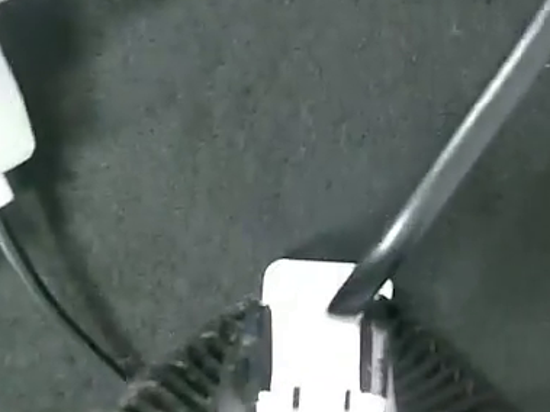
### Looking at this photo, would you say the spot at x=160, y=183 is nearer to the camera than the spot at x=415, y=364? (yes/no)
no

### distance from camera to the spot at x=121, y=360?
approximately 0.18 m

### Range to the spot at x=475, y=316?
approximately 0.17 m

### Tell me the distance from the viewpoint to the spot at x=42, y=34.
approximately 0.16 m

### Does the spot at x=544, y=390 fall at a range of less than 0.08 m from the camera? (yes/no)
no

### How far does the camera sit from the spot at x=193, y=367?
approximately 0.11 m

